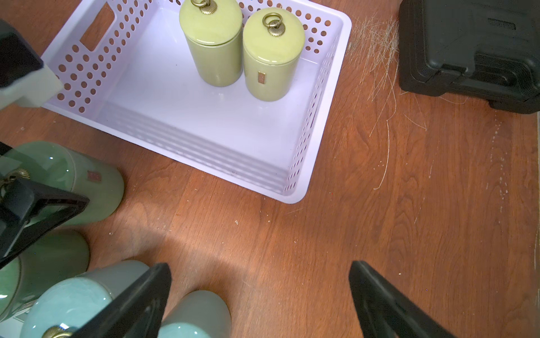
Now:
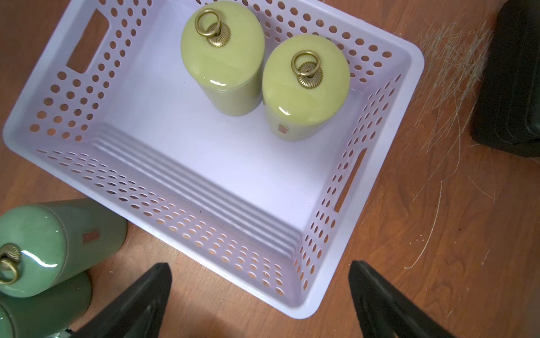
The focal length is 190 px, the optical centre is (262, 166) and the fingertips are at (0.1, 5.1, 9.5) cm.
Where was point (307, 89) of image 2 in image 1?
[275, 37]
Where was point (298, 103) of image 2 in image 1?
[270, 48]
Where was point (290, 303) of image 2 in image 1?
[284, 194]
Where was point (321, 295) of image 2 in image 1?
[306, 183]
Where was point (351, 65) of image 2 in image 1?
[306, 38]
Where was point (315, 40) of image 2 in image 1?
[276, 9]
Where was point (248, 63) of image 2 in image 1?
[231, 27]
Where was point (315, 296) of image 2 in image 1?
[302, 186]
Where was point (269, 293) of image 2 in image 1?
[265, 188]
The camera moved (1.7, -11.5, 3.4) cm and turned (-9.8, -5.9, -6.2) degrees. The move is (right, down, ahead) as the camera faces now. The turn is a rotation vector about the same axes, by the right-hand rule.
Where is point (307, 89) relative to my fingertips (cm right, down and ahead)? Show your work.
Same point in image 1: (275, 37)
Lens distortion: small, but non-square pixels can throw off triangulation
Depth ≈ 16.2 cm
Right of the camera ≈ 3.8 cm
Down from the camera ≈ -6.1 cm
Offset = (right, down, depth) - fingertips = (3.8, -6.1, 16.2) - (0.1, 5.1, 9.5) = (3.7, -11.2, 6.7) cm
Between the fingers? no
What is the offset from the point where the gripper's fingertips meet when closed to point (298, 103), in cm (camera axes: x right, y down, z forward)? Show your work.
Same point in image 1: (270, 48)
Lens distortion: small, but non-square pixels can throw off triangulation
Depth ≈ 16.4 cm
Right of the camera ≈ 3.2 cm
Down from the camera ≈ -5.1 cm
Offset = (right, down, depth) - fingertips = (3.2, -5.1, 16.4) - (0.1, 5.1, 9.5) = (3.1, -10.2, 6.9) cm
Between the fingers? no
